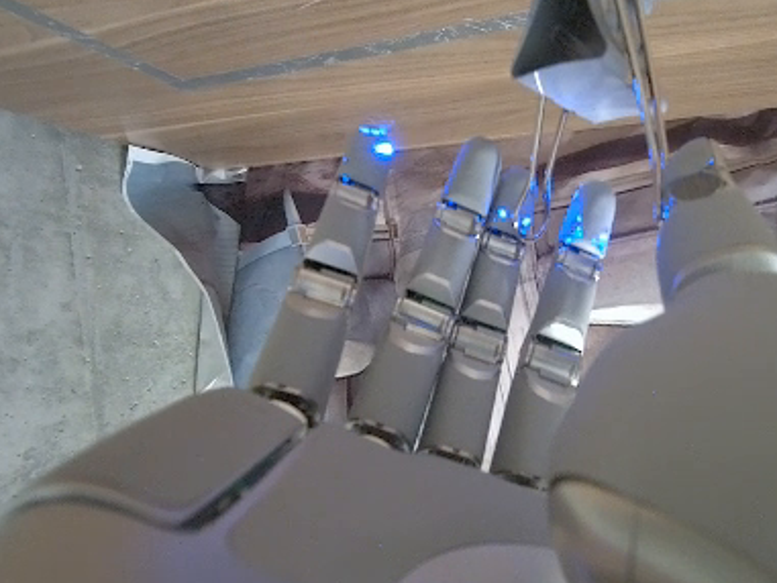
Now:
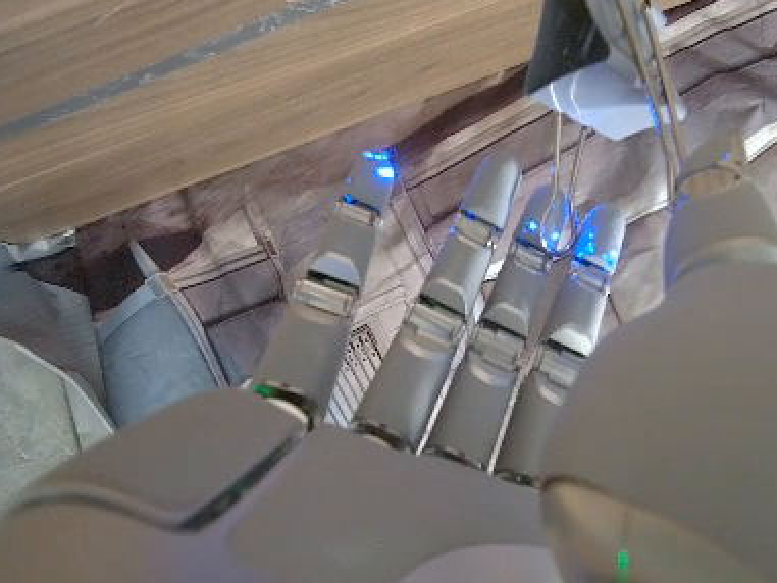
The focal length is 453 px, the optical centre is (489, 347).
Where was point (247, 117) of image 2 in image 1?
[406, 110]
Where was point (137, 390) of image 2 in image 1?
[253, 318]
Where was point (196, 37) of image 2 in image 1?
[378, 35]
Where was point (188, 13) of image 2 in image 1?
[375, 13]
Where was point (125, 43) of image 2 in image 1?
[318, 29]
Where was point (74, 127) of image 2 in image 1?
[264, 88]
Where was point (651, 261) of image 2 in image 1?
hidden
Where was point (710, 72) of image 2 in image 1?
out of view
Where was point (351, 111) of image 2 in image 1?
[501, 125]
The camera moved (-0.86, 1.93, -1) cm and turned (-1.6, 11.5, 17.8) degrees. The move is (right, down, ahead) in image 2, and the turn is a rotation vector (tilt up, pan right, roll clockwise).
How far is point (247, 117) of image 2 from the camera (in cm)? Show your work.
Same point in image 1: (406, 110)
Lens distortion: small, but non-square pixels can throw off triangulation
Depth by eye ~ 46.6 cm
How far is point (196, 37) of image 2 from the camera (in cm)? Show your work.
Same point in image 1: (378, 35)
Lens distortion: small, but non-square pixels can throw off triangulation
Depth by eye ~ 32.4 cm
